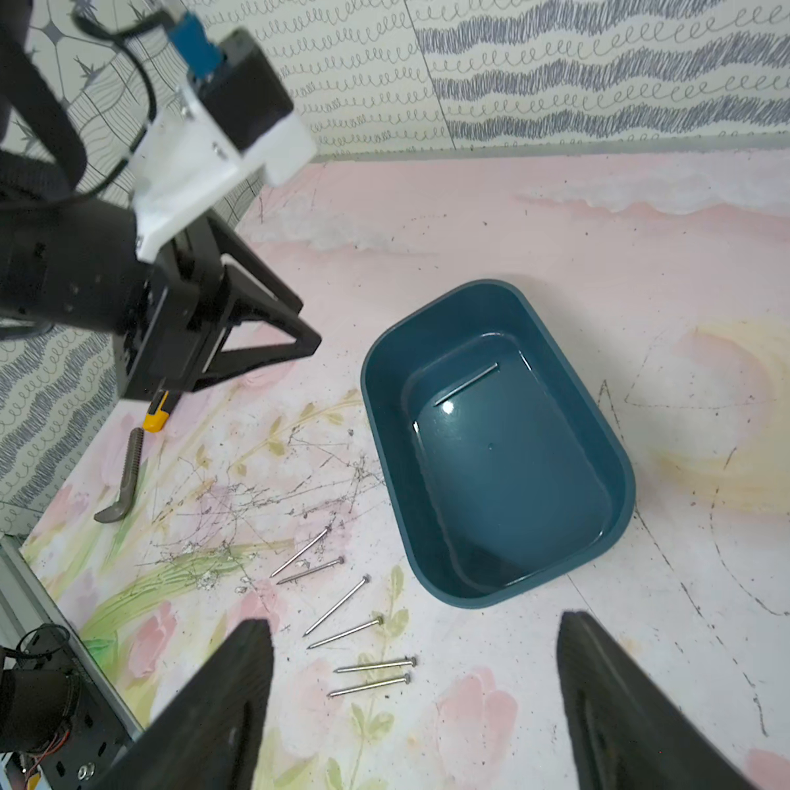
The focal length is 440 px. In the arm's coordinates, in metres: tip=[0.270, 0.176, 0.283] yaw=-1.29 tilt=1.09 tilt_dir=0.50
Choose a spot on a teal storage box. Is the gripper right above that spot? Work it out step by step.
Teal storage box: at (386, 409)
Going straight down, the gripper lands at: (559, 682)
Error right in the picture ≈ -0.119 m
Error up in the picture ≈ 0.204 m
Picture right, in the arm's axes = (cos(yaw), sin(yaw)) = (cos(-1.29), sin(-1.29)) = (0.277, -0.961)
Picture up, in the arm's axes = (-sin(yaw), cos(yaw)) = (0.961, 0.277)
Move = error right * picture right + error up * picture up = -0.119 * (0.277, -0.961) + 0.204 * (0.961, 0.277) = (0.163, 0.171) m
Goal = tip + move = (0.270, 0.176) + (0.163, 0.171) = (0.433, 0.347) m
Length of the move = sqrt(0.163^2 + 0.171^2) = 0.236 m
Lined up (within 0.02 m)? 0.236 >= 0.02, so no
